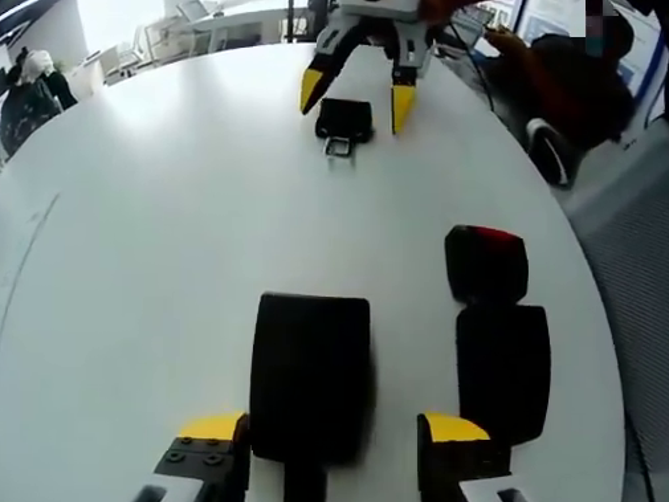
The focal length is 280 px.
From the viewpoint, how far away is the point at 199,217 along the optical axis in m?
0.179

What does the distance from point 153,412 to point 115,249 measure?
0.403 feet

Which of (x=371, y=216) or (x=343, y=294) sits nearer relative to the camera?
(x=343, y=294)

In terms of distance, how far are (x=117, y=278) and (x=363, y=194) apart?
0.185m

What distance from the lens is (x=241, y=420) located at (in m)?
0.092

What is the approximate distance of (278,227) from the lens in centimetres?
17.7

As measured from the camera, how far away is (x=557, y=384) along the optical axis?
0.124 m

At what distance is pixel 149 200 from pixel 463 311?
23.6 cm

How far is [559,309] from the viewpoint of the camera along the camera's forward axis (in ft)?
0.512

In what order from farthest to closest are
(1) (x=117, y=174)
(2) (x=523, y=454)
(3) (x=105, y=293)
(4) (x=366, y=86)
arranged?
1. (4) (x=366, y=86)
2. (1) (x=117, y=174)
3. (3) (x=105, y=293)
4. (2) (x=523, y=454)

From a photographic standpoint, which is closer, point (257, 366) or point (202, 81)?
point (257, 366)

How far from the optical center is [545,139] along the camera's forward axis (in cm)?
42.5

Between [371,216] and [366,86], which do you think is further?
[366,86]

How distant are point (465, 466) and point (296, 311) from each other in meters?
0.088

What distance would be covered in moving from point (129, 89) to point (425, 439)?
0.651 metres

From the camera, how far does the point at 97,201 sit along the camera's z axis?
7.49 inches

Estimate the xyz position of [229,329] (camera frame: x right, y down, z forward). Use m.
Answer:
(-0.056, 0.041, 0.137)

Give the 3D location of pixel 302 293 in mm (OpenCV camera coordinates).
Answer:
(-17, 23, 152)

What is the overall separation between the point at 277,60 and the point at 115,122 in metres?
0.270

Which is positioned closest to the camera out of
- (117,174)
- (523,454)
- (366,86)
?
(523,454)

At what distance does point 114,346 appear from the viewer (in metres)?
0.123

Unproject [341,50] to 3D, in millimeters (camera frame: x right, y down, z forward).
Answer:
(7, -202, 230)

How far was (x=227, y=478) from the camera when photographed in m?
0.054
